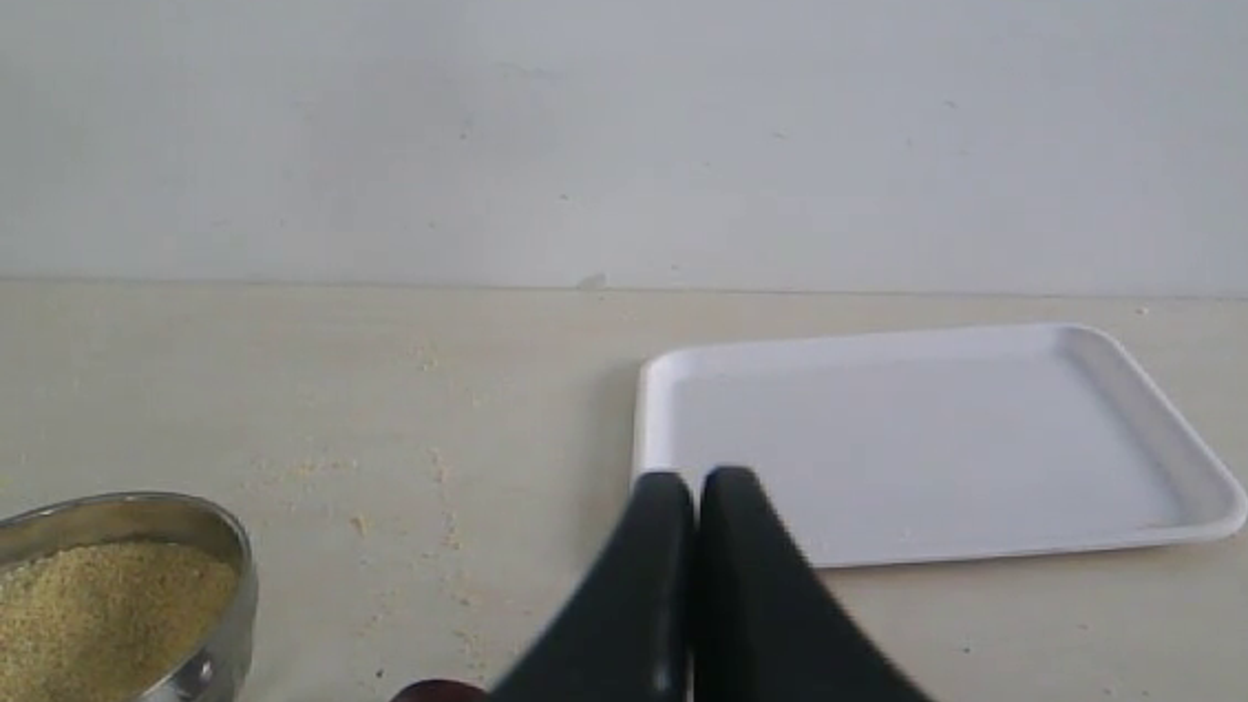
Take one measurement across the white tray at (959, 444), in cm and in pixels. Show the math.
Actual size ≈ 26.3 cm
Edge pixels: (634, 465), (1192, 428)
Size in the image = √((1192 - 634)² + (465 - 428)²) = 559 px
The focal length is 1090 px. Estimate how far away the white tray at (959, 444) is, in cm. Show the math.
Depth = focal length × actual size / size in the image = 1090 × 26.3 / 559 = 51.3 cm
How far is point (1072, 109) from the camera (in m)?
0.630
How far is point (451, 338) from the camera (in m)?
0.679
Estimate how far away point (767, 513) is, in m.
0.105
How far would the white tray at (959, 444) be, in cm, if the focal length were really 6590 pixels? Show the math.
Depth = focal length × actual size / size in the image = 6590 × 26.3 / 559 = 310.0 cm
